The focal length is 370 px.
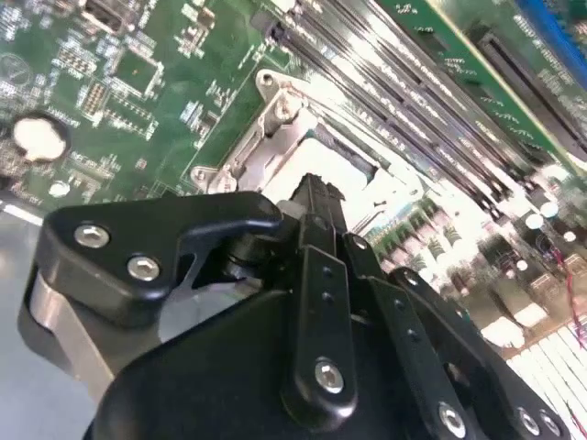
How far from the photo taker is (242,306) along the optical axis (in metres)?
0.08

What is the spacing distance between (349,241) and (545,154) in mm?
107

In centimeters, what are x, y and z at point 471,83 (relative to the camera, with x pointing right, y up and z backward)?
(7.2, 5.4, -14.5)

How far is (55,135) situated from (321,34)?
0.396 ft

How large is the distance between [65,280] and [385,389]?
0.07 metres

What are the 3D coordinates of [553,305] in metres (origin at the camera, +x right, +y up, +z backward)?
(0.156, -0.052, -0.214)

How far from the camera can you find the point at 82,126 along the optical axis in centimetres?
16.1

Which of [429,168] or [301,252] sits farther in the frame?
[429,168]

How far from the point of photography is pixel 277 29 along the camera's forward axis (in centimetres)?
14.1

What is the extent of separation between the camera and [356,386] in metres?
0.06

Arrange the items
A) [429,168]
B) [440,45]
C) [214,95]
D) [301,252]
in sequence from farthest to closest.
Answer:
[429,168], [214,95], [440,45], [301,252]

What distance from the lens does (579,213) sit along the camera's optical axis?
207 millimetres

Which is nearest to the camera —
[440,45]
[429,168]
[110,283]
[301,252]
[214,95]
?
[110,283]

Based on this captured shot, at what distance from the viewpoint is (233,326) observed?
0.07 meters

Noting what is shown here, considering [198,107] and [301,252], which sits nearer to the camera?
[301,252]

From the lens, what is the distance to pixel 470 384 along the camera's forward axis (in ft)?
0.29

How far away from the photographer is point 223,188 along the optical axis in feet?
0.58

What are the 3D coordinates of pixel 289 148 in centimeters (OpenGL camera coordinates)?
(-0.1, 3.1, -16.5)

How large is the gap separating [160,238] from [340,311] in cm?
4.2

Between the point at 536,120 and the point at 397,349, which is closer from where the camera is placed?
the point at 397,349

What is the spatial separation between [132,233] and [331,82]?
112 mm

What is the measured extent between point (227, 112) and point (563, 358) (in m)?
0.22

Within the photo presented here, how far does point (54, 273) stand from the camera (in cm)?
6.7
